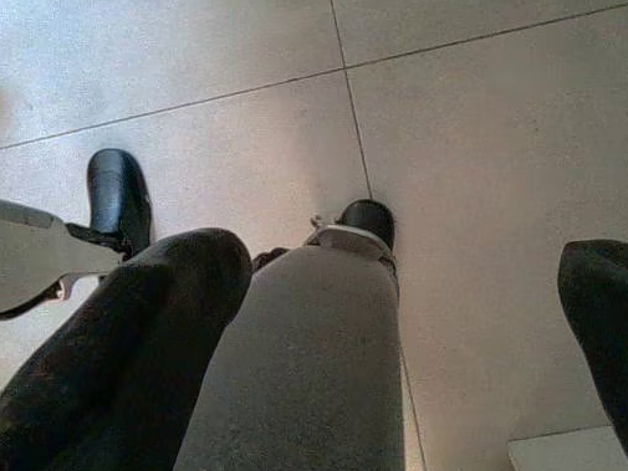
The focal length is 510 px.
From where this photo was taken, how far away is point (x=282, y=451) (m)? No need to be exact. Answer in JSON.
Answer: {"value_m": 0.10}
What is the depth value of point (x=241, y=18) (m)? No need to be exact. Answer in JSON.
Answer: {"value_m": 0.57}
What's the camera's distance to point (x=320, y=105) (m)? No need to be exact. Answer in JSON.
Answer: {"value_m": 0.58}
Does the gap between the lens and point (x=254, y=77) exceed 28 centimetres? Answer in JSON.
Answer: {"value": true}
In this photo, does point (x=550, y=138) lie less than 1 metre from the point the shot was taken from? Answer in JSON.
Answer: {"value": true}
